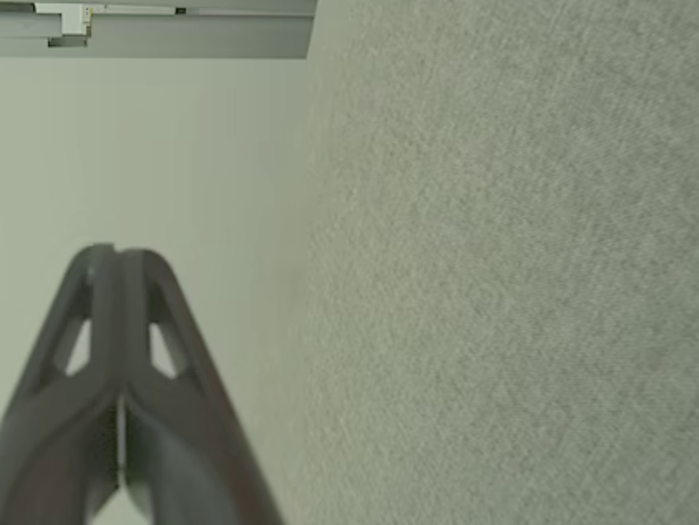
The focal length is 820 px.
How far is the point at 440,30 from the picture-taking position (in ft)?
0.900

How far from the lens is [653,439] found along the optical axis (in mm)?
200

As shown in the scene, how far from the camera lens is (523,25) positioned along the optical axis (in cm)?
23.3

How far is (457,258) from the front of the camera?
0.881ft

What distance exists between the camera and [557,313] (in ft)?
0.741

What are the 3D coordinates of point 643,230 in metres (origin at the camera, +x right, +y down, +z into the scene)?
(0.060, -0.007, 0.198)

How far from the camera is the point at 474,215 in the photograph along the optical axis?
260mm

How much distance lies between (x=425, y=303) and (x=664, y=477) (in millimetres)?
105

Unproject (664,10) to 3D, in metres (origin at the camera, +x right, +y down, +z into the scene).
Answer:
(0.062, -0.052, 0.189)

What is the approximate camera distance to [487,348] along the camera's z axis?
25.7 cm

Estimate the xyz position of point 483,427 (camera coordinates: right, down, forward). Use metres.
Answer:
(0.036, 0.047, 0.261)

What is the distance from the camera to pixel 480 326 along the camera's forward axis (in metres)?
0.260

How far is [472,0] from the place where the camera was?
0.257 m
